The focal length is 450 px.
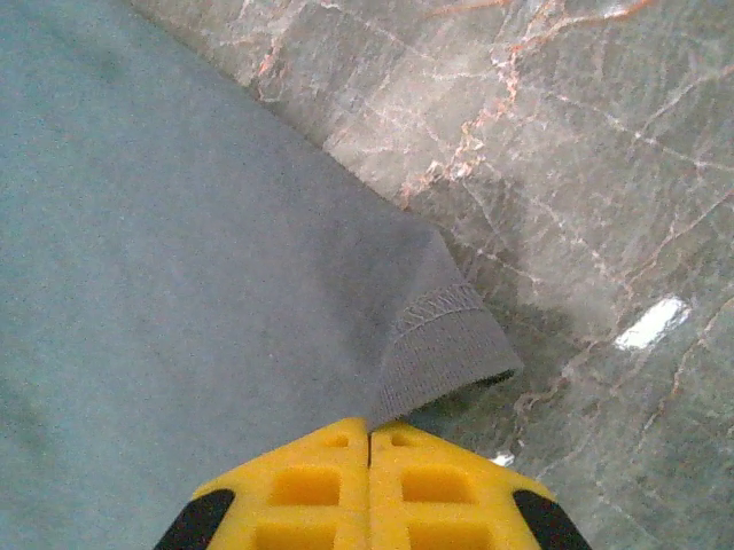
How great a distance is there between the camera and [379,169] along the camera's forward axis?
0.11 metres

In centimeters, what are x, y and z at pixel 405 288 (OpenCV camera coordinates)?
(0.8, 0.4, 10.8)

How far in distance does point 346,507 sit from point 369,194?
7.0cm

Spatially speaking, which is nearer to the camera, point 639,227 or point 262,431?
point 639,227

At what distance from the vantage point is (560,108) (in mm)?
98

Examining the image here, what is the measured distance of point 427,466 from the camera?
71 millimetres

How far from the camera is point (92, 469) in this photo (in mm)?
131

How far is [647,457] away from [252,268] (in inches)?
4.13

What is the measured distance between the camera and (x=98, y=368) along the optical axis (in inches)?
5.03

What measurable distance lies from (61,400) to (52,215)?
0.05 metres

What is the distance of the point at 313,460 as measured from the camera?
0.07m

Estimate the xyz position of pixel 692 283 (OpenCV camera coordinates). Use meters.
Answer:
(0.070, 0.003, 0.097)

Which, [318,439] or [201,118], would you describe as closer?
[318,439]

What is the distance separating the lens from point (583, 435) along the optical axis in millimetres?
105

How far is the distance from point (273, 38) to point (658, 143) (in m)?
0.09

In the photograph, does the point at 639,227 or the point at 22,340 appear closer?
the point at 639,227

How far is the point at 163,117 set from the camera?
4.61 inches
